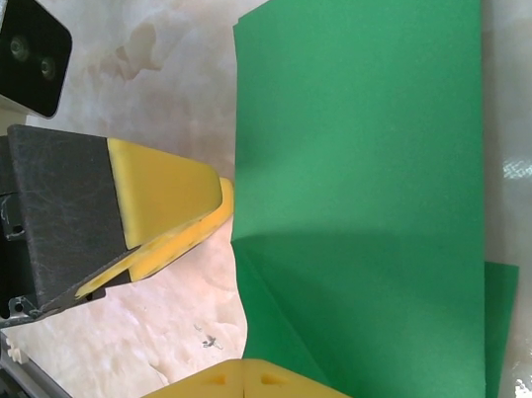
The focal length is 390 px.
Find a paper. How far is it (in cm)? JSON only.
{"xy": [362, 189], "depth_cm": 14.0}
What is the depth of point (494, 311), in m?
0.12
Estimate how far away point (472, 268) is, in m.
0.12
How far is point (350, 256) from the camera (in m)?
0.14
